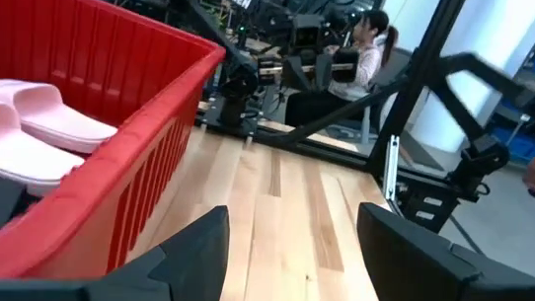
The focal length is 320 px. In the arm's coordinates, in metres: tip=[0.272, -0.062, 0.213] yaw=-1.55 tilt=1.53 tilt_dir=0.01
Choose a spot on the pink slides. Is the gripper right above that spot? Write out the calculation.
Pink slides: pixel (20, 131)
Where the gripper would land: below the image
Gap right in the image ≈ -0.299 m
Gap up in the image ≈ 0.296 m
Image right, in the arm's axes = (cos(yaw), sin(yaw)) = (cos(-1.55), sin(-1.55)) = (0.021, -1.000)
Image up, in the arm's axes = (-sin(yaw), cos(yaw)) = (1.000, 0.021)
Move = gap right × image right + gap up × image up = -0.299 × (0.021, -1.000) + 0.296 × (1.000, 0.021) = (0.290, 0.305) m
Target = tip + move = (0.272, -0.062) + (0.290, 0.305) = (0.562, 0.243) m
Length of the move = √(0.290² + 0.305²) = 0.421 m
Lined up (within 0.02 m)? 0.421 ≥ 0.02, so no
